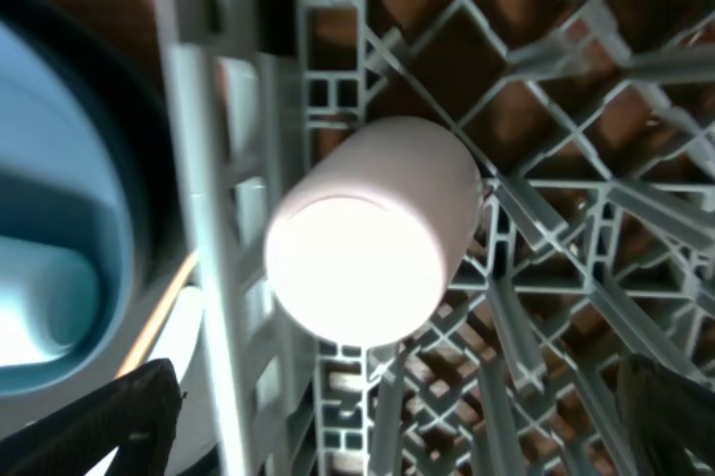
Q: Measure the gap from the fingertips to the large grey plastic dishwasher rack at (x=707, y=295).
A: Estimated at 19.0 centimeters.
